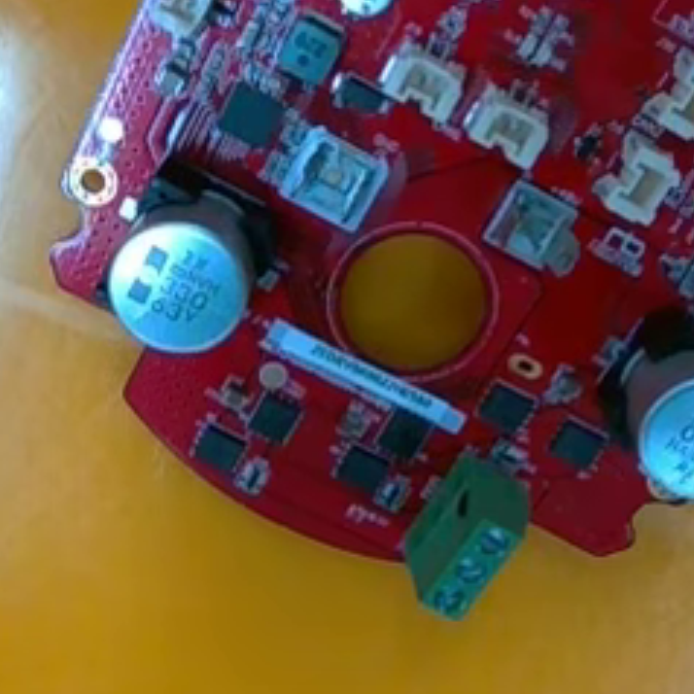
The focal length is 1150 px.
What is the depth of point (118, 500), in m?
0.16
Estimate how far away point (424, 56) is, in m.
0.13
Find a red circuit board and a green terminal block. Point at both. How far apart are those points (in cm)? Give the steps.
Red circuit board: pixel (590, 51), depth ≈ 13.1 cm
Green terminal block: pixel (473, 517), depth ≈ 14.1 cm
Offset across the image ≈ 5.6 cm
Depth offset = 14.1 - 13.1 = 1.0 cm
Distance = sqrt(offset across the image^2 + depth offset^2) = sqrt(5.6^2 + 1.0^2) = 5.7 cm
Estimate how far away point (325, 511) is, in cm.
15.6
